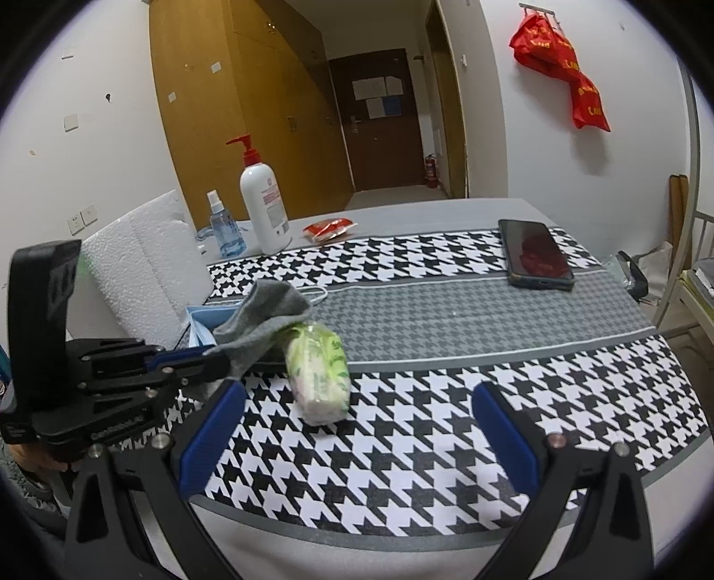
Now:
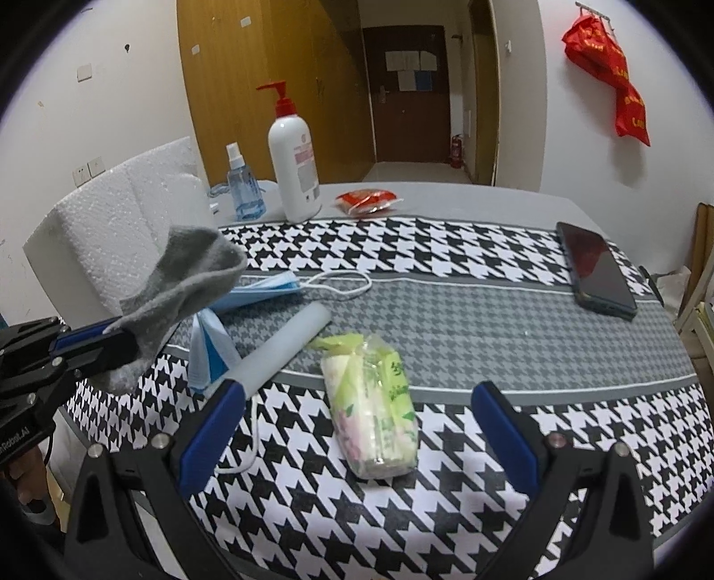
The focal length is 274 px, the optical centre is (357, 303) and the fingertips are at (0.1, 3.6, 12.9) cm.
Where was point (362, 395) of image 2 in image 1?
[307, 360]
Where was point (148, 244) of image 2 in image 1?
[151, 277]
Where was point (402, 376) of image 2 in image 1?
[340, 350]
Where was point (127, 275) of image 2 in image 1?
[136, 301]
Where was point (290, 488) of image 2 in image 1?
[261, 443]
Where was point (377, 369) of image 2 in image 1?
[319, 345]
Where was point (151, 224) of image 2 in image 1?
[152, 261]
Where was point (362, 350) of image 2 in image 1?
[308, 332]
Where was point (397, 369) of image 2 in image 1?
[336, 345]
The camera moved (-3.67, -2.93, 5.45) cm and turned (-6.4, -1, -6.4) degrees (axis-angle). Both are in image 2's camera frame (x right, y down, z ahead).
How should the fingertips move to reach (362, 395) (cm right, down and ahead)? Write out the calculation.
Match in image 1: (307, 360)
Lens distortion: small
Without the rotation = (307, 360) rotated by (6.4, 1, 6.4) degrees = (308, 323)
Parallax in y = 323 - 395 = -72 px
Pixels from centre = 323 - 303 = 20 px
Depth = (focal length * move down - pixels from centre * move ahead) / parallax = (274 * (-2.93) - 20 * 5.45) / (-72) = (-802.82 - 109) / (-72) = -911.82 / (-72) = 12.7 cm
Right of the camera: about 0.2 cm
Down from the camera: about 4.5 cm
From the fingertips = (right, down, depth) - fingertips = (0.2, 4.5, 12.7) - (0.1, 3.6, 12.9) = (0.1, 0.9, -0.2) cm
Between the fingers? yes
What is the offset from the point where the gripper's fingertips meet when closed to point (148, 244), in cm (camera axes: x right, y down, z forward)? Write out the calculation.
Match in image 1: (151, 277)
Lens distortion: large, but it has little effect on this depth
Without the rotation = (151, 277) rotated by (6.4, 1, 6.4) degrees = (160, 223)
Parallax in y = 223 - 244 = -21 px
Pixels from centre = 223 - 303 = -80 px
Depth = (focal length * move down - pixels from centre * move ahead) / parallax = (274 * (-2.93) - (-80) * 5.45) / (-21) = (-802.82 - (-436)) / (-21) = -366.82 / (-21) = 17.5 cm
Right of the camera: about -17.5 cm
Down from the camera: about -4.9 cm
From the fingertips = (right, down, depth) - fingertips = (-17.5, -4.9, 17.5) - (0.1, 3.6, 12.9) = (-17.6, -8.5, 4.6) cm
Between the fingers? no
